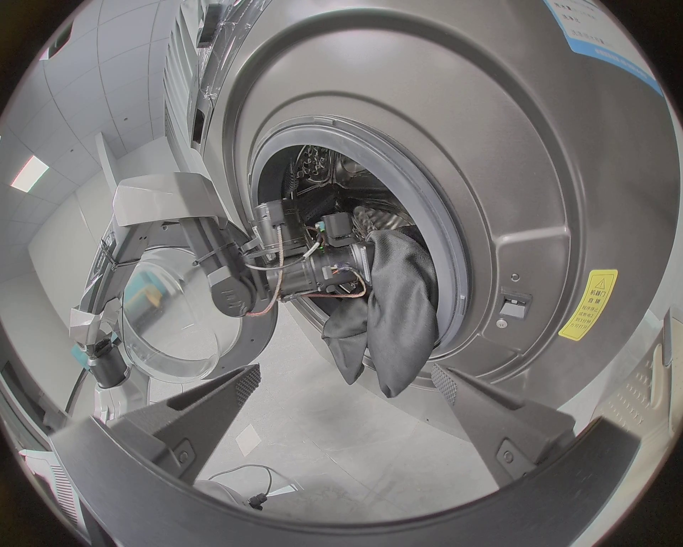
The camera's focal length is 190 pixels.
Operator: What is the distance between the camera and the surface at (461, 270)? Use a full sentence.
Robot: The surface at (461, 270) has a depth from the camera of 10.7 centimetres.
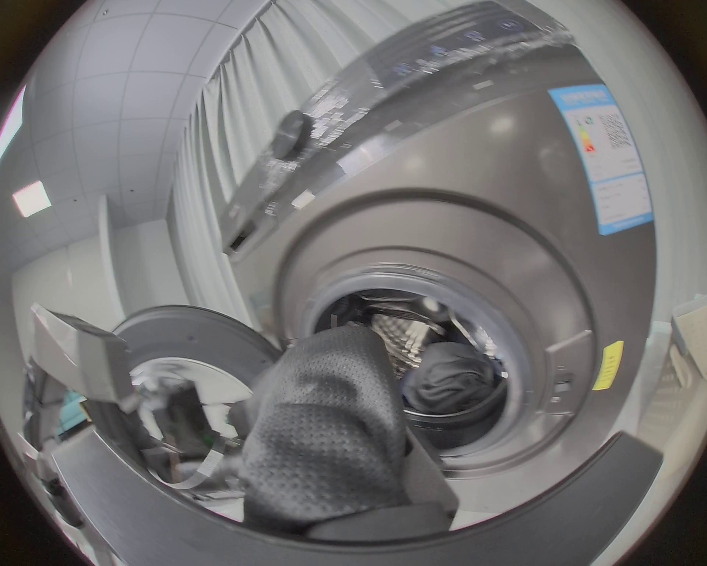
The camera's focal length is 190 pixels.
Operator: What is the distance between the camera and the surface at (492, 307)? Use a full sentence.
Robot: The surface at (492, 307) has a depth from the camera of 14.4 centimetres.
